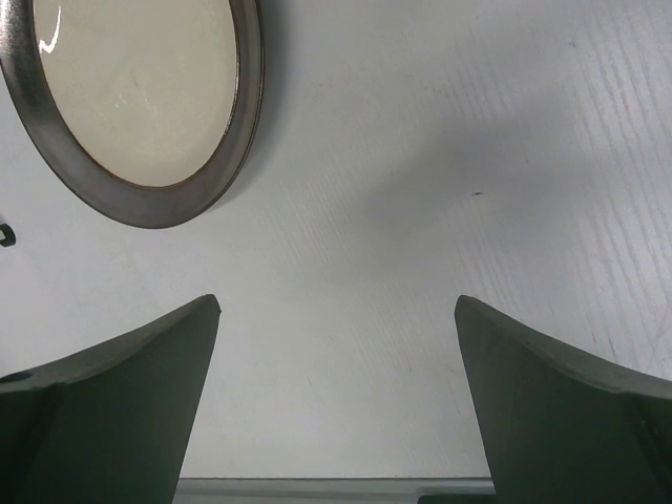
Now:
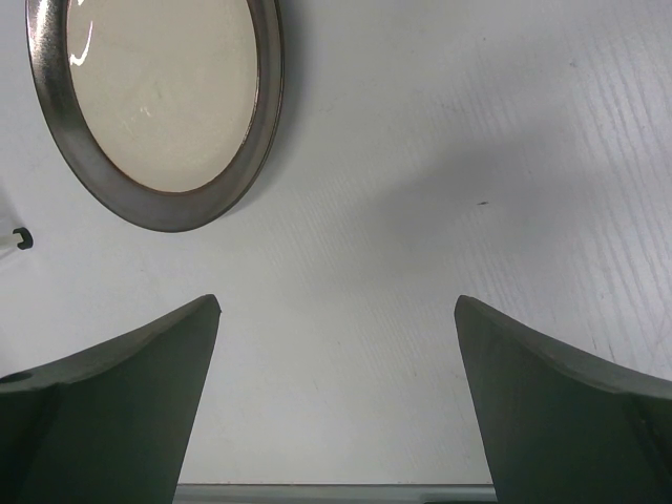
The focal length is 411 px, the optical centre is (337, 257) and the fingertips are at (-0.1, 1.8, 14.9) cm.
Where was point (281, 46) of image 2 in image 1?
[261, 30]
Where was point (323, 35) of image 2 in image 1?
[306, 16]
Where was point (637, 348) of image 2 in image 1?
[638, 341]
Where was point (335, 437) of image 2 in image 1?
[330, 432]
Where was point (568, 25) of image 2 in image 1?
[567, 1]
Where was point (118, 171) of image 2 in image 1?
[96, 165]
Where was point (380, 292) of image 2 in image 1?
[373, 286]
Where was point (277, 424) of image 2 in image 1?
[272, 419]
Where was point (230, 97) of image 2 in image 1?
[210, 85]
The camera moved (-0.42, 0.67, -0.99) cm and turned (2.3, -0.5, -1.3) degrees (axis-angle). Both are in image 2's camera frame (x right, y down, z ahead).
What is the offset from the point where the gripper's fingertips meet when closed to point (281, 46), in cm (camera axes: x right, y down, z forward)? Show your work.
Match in image 1: (261, 30)
Lens distortion: small, but the shift is too small to rely on once the turn is undone
Depth by eye ≈ 21.9 cm
Right of the camera ≈ -3.0 cm
Down from the camera ≈ -11.4 cm
Offset = (right, down, depth) − fingertips = (-3.0, -11.4, 21.9) − (-0.1, 1.8, 14.9) = (-2.9, -13.2, 7.0) cm
Would closing now pinch that exact spot? no
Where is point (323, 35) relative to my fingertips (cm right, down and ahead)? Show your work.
Match in image 1: (306, 16)
Lens distortion: small
With the camera's turn undone = (306, 16) rotated by (-2.3, 0.5, 1.3) degrees = (315, 37)
Shift in x = 315 − 323 = -8 px, too small to triangulate
Depth by eye ≈ 23.4 cm
Right of the camera ≈ -0.8 cm
Down from the camera ≈ -12.8 cm
Offset = (right, down, depth) − fingertips = (-0.8, -12.8, 23.4) − (-0.1, 1.8, 14.9) = (-0.7, -14.6, 8.5) cm
Would closing now pinch that exact spot? no
